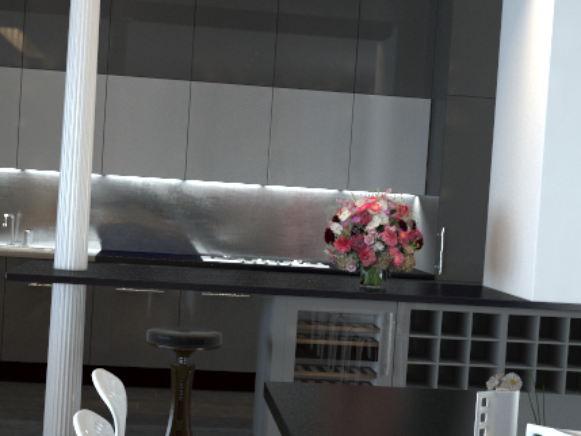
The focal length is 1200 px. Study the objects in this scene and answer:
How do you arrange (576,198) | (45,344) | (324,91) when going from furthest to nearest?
(324,91) → (45,344) → (576,198)

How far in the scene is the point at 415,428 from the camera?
144 inches

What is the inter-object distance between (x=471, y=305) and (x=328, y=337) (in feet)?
2.52

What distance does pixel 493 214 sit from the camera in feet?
23.4

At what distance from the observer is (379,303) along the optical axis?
20.5ft

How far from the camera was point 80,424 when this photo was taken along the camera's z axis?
2933 mm

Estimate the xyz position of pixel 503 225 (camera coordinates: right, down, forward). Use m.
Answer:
(1.23, 0.04, 6.91)

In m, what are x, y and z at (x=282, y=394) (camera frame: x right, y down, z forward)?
(-0.03, 0.61, 4.11)

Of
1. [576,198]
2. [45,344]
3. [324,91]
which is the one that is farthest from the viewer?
[324,91]

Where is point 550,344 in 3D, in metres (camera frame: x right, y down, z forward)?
(1.44, 0.70, 6.62)

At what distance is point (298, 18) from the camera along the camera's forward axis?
880 cm

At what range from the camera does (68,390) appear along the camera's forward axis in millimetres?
6451

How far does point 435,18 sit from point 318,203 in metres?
1.65

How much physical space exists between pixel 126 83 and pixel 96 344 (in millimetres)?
1890

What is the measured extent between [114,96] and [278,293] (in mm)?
3073

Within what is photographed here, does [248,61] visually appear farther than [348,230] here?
Yes

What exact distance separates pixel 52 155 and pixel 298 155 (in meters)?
1.78

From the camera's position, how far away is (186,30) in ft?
28.6

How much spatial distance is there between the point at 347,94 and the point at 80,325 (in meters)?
3.21

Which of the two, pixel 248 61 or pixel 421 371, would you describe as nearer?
pixel 421 371

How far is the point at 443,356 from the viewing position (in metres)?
6.55

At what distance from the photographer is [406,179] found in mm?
8914

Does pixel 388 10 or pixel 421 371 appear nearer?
pixel 421 371
